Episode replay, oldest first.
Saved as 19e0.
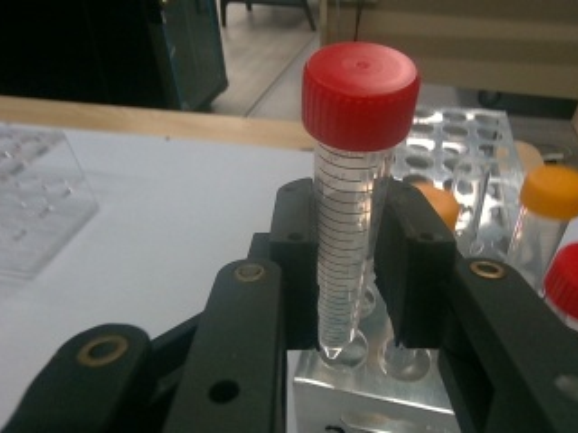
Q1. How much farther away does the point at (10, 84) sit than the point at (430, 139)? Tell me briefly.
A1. The point at (10, 84) sits 1059 millimetres further back.

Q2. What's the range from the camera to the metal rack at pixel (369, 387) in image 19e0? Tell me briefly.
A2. 137 millimetres or so.

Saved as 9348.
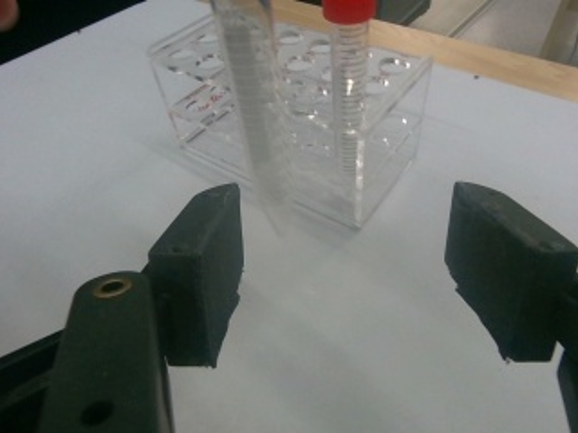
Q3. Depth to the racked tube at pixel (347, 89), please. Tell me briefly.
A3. It's roughly 176 millimetres from the lens.

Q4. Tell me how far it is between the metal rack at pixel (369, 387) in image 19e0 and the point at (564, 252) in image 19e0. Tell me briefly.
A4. That's roughly 78 millimetres.

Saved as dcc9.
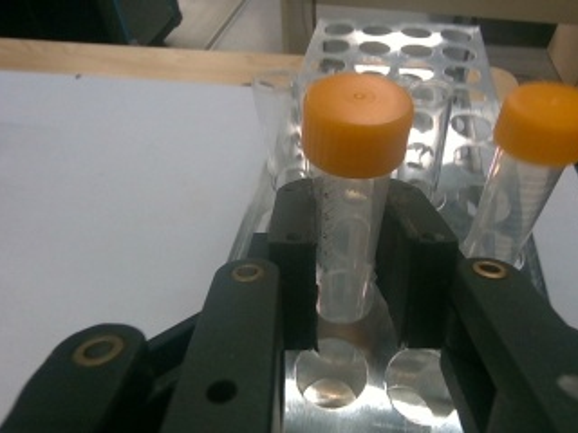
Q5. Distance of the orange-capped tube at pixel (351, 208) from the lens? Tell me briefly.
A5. Somewhere near 78 millimetres.

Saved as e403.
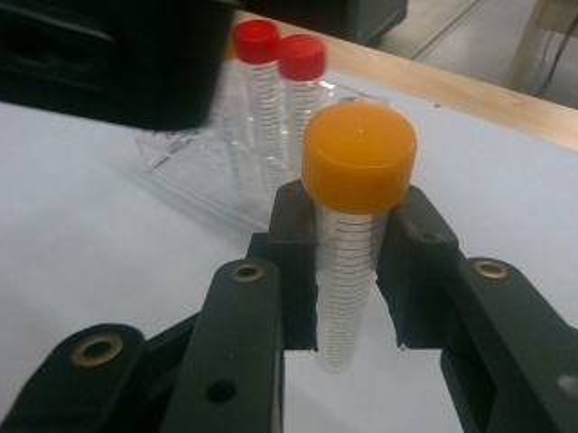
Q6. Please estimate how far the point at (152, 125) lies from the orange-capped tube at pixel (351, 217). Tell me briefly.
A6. I get 40 millimetres.

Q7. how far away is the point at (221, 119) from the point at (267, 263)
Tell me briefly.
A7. That's roughly 162 millimetres.

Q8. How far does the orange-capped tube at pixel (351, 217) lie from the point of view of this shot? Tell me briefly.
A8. Somewhere near 77 millimetres.

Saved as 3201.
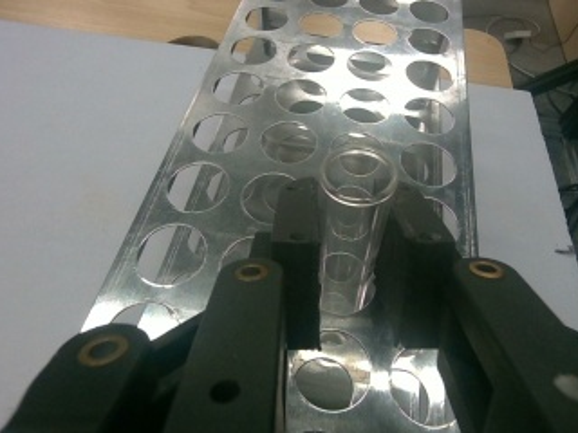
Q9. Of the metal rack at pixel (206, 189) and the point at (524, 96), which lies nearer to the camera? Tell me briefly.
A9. The nearer one is the metal rack at pixel (206, 189).

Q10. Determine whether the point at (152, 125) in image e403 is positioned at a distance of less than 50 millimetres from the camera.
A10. No

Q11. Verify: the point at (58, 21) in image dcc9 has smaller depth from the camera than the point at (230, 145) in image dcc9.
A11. No

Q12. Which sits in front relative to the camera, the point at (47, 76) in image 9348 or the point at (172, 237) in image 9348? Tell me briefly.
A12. It looks like the point at (172, 237) in image 9348 is nearer.

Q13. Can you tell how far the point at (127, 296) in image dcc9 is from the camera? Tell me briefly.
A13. Roughly 208 millimetres.

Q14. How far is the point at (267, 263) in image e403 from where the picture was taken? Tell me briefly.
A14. Roughly 76 millimetres.

